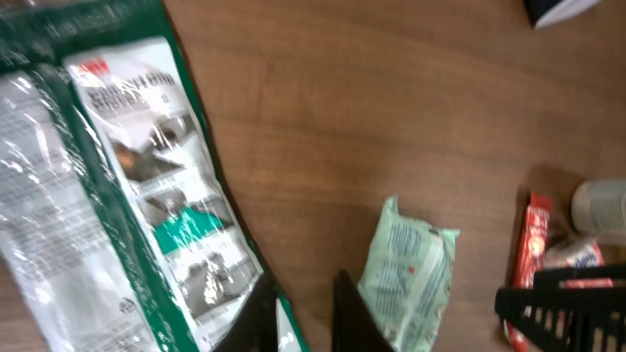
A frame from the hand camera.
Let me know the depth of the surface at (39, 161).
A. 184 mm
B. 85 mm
A
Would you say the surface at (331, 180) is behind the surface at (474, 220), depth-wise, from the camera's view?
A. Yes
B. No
B
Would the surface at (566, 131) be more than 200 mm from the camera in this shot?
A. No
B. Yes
B
